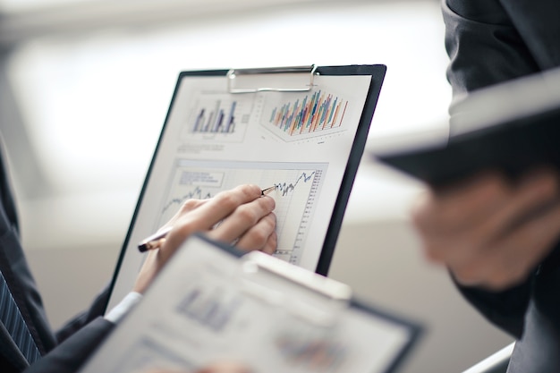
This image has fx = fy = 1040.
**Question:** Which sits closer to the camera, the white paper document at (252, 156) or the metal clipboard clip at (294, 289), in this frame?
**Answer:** metal clipboard clip

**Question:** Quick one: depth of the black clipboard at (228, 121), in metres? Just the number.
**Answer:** 1.203

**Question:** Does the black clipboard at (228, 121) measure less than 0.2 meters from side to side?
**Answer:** no

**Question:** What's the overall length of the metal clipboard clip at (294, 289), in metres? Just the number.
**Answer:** 0.091

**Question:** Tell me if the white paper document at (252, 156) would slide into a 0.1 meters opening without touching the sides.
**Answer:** no

